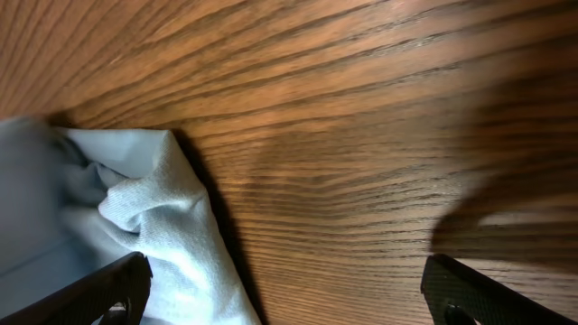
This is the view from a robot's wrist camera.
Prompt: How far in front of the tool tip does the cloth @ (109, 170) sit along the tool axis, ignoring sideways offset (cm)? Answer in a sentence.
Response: Ignoring sideways offset, the cloth @ (109, 170) is ahead of the fingertips along the gripper's axis by 8.1 centimetres.

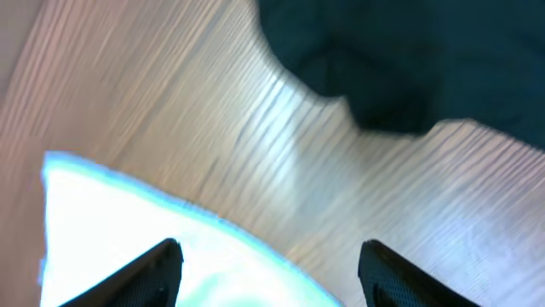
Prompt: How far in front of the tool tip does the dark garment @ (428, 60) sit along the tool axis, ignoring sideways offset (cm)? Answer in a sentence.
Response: Ignoring sideways offset, the dark garment @ (428, 60) is ahead of the fingertips along the gripper's axis by 16.1 centimetres.

